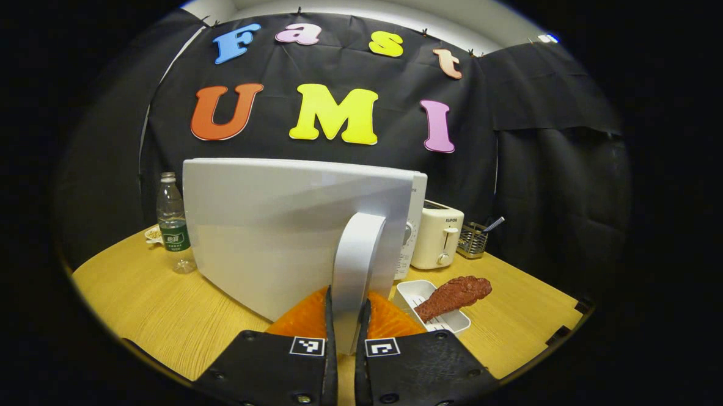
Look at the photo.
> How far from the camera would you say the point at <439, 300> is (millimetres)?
about 240 millimetres
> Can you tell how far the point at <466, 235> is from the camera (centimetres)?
about 49.2 centimetres
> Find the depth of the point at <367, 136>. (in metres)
about 0.756 metres
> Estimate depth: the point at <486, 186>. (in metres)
about 0.854 metres
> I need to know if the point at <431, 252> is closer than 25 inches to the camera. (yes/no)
yes
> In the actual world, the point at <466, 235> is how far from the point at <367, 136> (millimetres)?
about 562 millimetres
